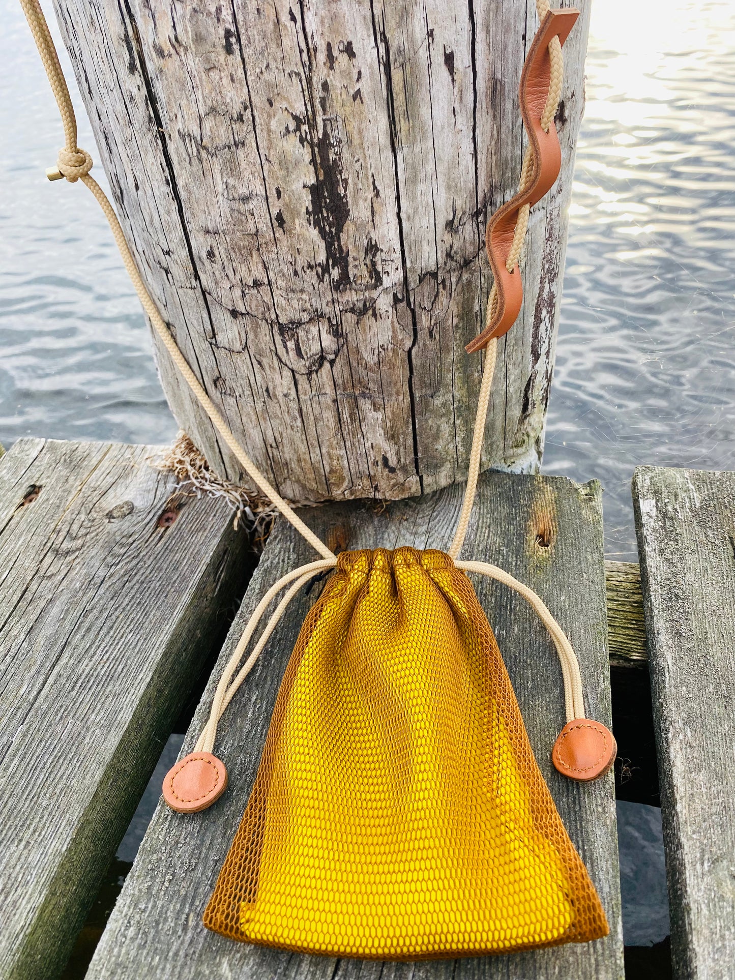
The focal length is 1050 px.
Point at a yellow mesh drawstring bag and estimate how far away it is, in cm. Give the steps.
Position in the image: (400, 786)
Endpoints: (379, 551), (417, 956)
Size in the image = √((417 − 379)² + (956 − 551)²) = 407 px
Actual size ≈ 18.4 cm
Depth = focal length × actual size ÷ size in the image = 1050 × 18.4 ÷ 407 = 47.5 cm
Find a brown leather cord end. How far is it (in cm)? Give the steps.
Position in the image: (532, 183)
Endpoints: (485, 345), (559, 10)
Size in the image = √((559 − 485)² + (345 − 10)²) = 343 px
Actual size ≈ 16.0 cm
Depth = focal length × actual size ÷ size in the image = 1050 × 16.0 ÷ 343 = 49.0 cm
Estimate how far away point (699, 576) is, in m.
0.59
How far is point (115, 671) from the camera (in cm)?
57.2
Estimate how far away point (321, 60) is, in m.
0.47
